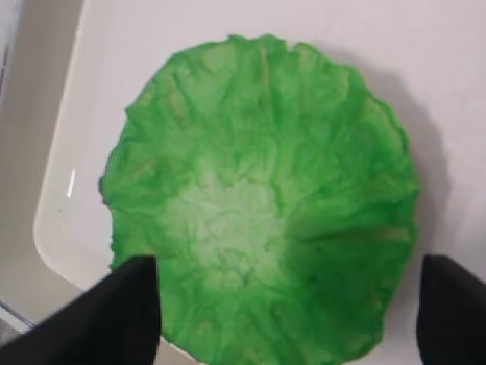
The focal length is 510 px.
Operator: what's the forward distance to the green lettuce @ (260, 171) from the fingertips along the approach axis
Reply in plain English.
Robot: The axial distance from the jaws to the green lettuce @ (260, 171) is 0.06m.
